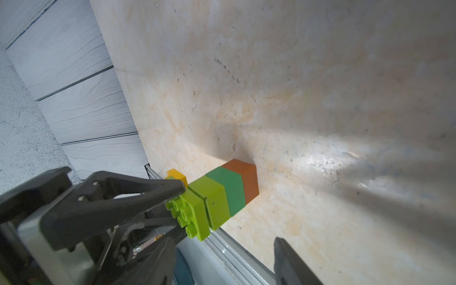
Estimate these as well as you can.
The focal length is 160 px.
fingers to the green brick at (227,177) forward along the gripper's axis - 52 millimetres
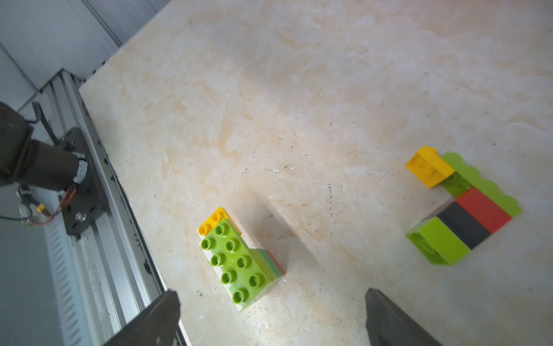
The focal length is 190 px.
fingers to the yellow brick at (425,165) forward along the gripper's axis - 104 millimetres
